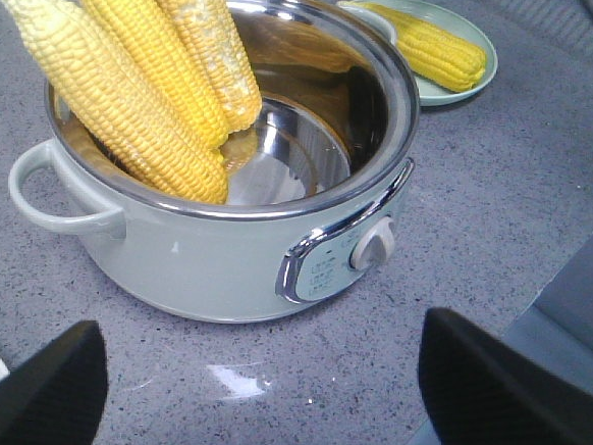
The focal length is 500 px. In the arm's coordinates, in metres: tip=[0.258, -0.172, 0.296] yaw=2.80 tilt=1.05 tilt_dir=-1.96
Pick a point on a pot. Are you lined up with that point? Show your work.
Pot: pixel (308, 218)
Where the gripper would land if lowered vertically: below the picture
Offset right in the picture ≈ 0.035 m
Offset up in the picture ≈ 0.116 m
Picture right, in the arm's axes = (cos(yaw), sin(yaw)) = (cos(2.80), sin(2.80)) = (-0.942, 0.335)
Picture up, in the arm's axes = (-sin(yaw), cos(yaw)) = (-0.335, -0.942)
Move = offset right × picture right + offset up × picture up = 0.035 × (-0.942, 0.335) + 0.116 × (-0.335, -0.942) = (-0.072, -0.098) m
Target = tip + move = (0.258, -0.172) + (-0.072, -0.098) = (0.186, -0.270) m
Distance to move = √((-0.072)² + (-0.098)²) = 0.122 m
Lined up (within 0.02 m)? 0.122 ≥ 0.02, so no
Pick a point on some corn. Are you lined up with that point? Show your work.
Corn: pixel (88, 67)
Where the gripper would land if lowered vertically: below the picture
Offset right in the picture ≈ -0.089 m
Offset up in the picture ≈ 0.186 m
Picture right, in the arm's axes = (cos(yaw), sin(yaw)) = (cos(2.80), sin(2.80)) = (-0.942, 0.335)
Picture up, in the arm's axes = (-sin(yaw), cos(yaw)) = (-0.335, -0.942)
Move = offset right × picture right + offset up × picture up = -0.089 × (-0.942, 0.335) + 0.186 × (-0.335, -0.942) = (0.022, -0.205) m
Target = tip + move = (0.258, -0.172) + (0.022, -0.205) = (0.280, -0.377) m
Distance to move = √(0.022² + (-0.205)²) = 0.206 m
Lined up (within 0.02 m)? 0.206 ≥ 0.02, so no
